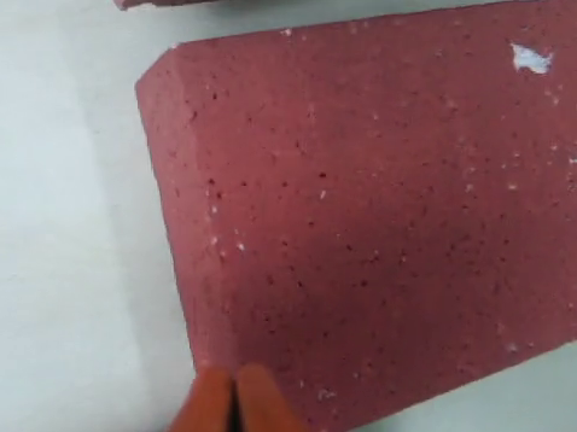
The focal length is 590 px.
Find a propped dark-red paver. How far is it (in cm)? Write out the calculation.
Position in the image: (389, 186)
Endpoints: (373, 20), (421, 399)
Apparent span = √((421 − 373)² + (399 − 20)²) = 382 px
Actual span ≈ 11.5 cm
Distance from the camera = focal length × actual span / apparent span = 590 × 11.5 / 382 = 17.8 cm
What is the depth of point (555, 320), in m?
0.201
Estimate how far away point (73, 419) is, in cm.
19.8
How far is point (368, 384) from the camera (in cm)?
17.7
